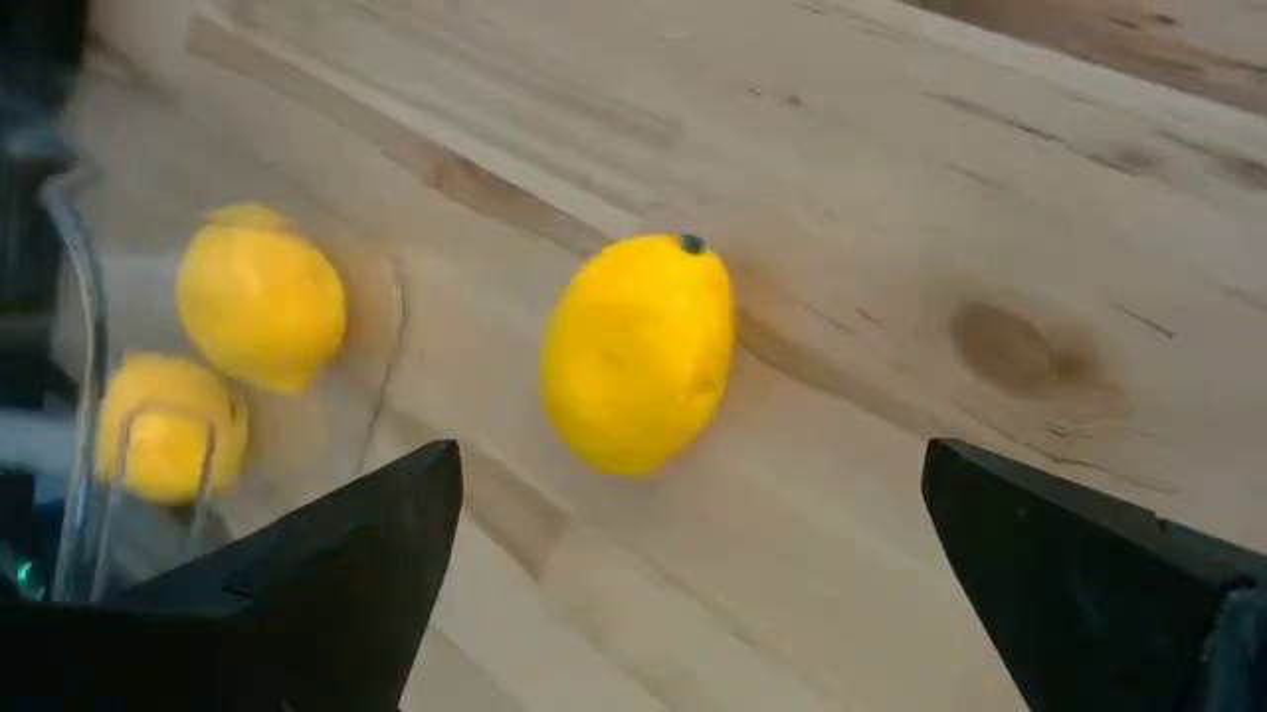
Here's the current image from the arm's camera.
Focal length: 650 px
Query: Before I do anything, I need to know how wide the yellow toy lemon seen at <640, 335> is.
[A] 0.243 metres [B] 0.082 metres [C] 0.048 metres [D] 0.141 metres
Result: [C] 0.048 metres
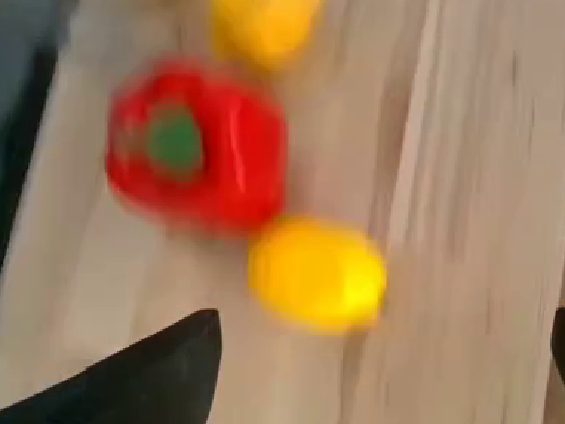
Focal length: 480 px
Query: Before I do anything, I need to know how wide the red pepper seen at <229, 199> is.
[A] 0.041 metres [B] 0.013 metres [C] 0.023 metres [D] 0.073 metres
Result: [D] 0.073 metres
